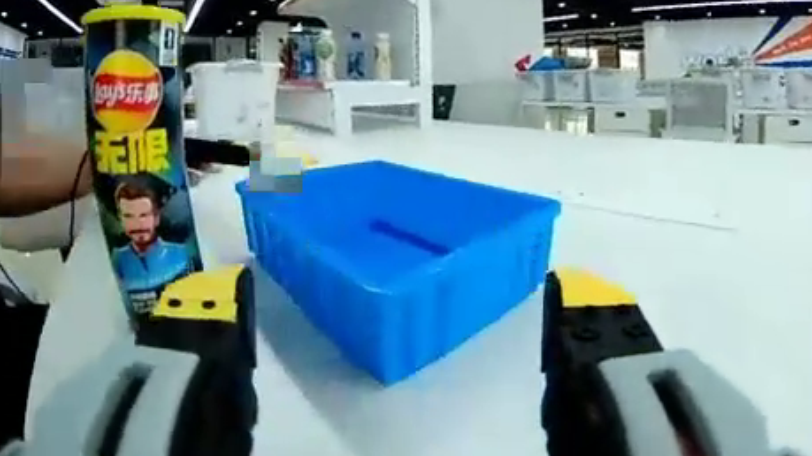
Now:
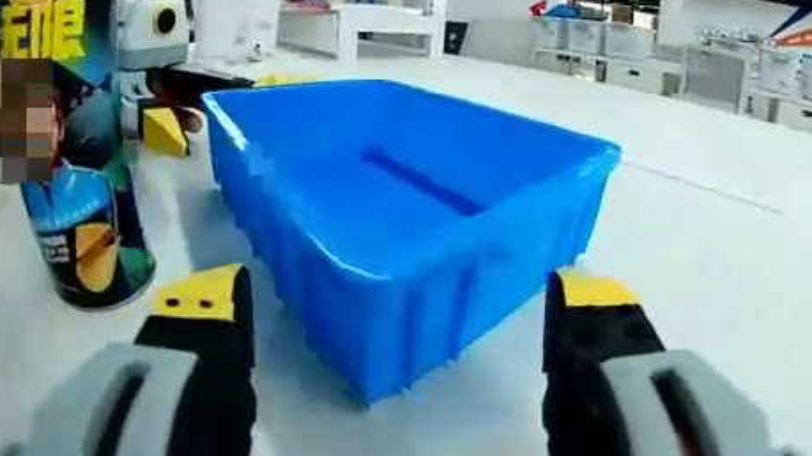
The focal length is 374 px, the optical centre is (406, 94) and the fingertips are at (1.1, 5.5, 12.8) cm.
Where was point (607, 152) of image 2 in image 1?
[552, 207]
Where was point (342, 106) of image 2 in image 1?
[346, 188]
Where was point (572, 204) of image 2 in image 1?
[524, 246]
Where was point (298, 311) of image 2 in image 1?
[332, 335]
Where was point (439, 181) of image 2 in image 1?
[429, 239]
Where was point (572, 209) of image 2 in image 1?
[525, 250]
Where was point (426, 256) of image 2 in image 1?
[416, 278]
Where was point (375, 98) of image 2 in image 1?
[371, 178]
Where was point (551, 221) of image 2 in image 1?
[503, 259]
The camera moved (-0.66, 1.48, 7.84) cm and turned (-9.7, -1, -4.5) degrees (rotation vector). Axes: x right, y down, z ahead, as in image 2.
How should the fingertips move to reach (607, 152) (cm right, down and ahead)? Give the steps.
In image 1: (552, 207)
Lens distortion: too large to triangulate
Depth ~ 17.1 cm
Right of the camera ~ 10.4 cm
Down from the camera ~ 3.0 cm
From the fingertips = (right, down, depth) - fingertips = (10.4, 3.0, 17.1) - (1.1, 5.5, 12.8) = (9.3, -2.5, 4.3) cm
Between the fingers? no
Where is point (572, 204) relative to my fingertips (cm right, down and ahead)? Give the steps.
In image 1: (524, 246)
Lens distortion: too large to triangulate
Depth ~ 14.6 cm
Right of the camera ~ 7.2 cm
Down from the camera ~ 4.8 cm
From the fingertips = (right, down, depth) - fingertips = (7.2, 4.8, 14.6) - (1.1, 5.5, 12.8) = (6.1, -0.7, 1.8) cm
Between the fingers? no
